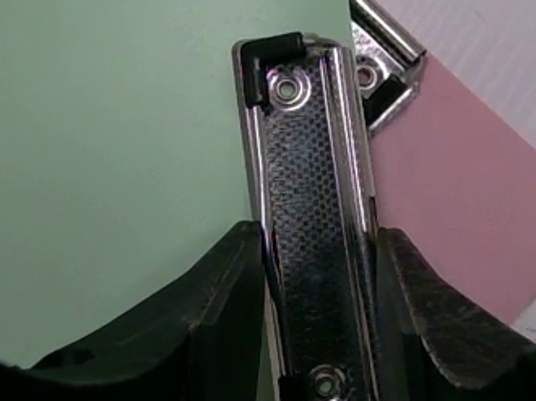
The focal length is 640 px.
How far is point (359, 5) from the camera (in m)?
0.168
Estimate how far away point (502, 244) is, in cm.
16.4
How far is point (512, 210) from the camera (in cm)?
16.5
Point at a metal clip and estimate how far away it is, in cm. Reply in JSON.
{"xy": [389, 56], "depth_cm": 16.7}
